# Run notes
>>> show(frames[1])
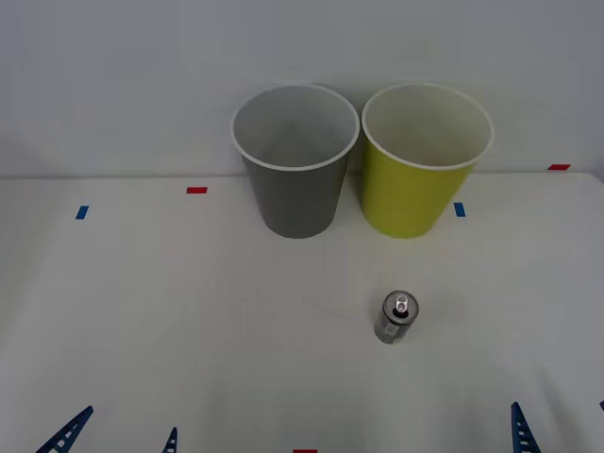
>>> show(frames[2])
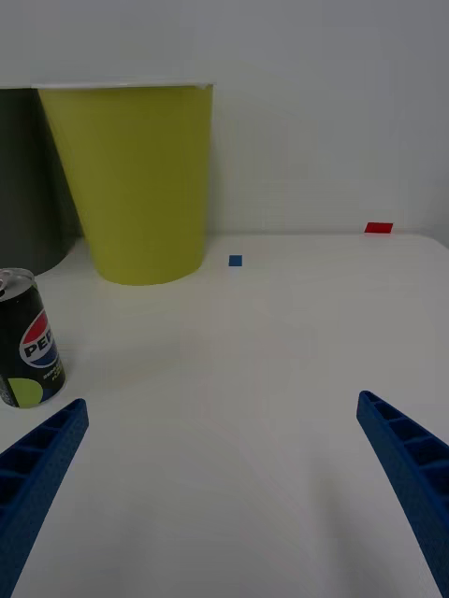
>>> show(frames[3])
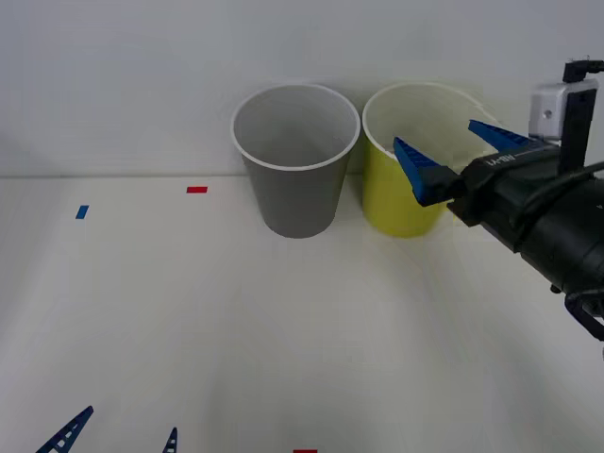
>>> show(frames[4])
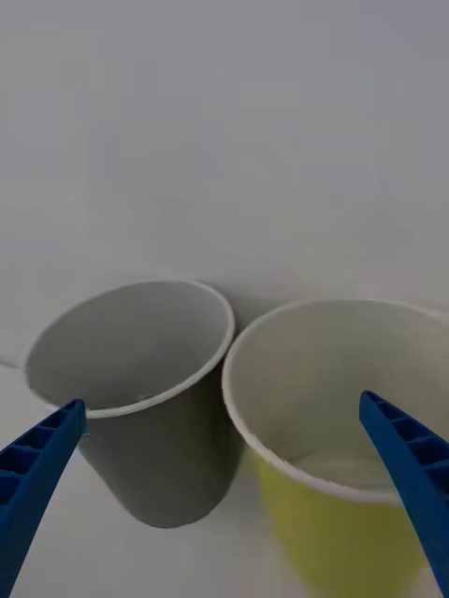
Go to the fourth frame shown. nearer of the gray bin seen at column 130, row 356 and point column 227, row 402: Point column 227, row 402
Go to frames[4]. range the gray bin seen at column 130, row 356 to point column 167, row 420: 0.183 m
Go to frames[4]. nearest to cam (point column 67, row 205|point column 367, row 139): Point column 367, row 139
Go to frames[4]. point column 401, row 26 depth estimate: 0.247 m
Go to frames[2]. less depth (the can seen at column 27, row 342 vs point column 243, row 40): The can seen at column 27, row 342
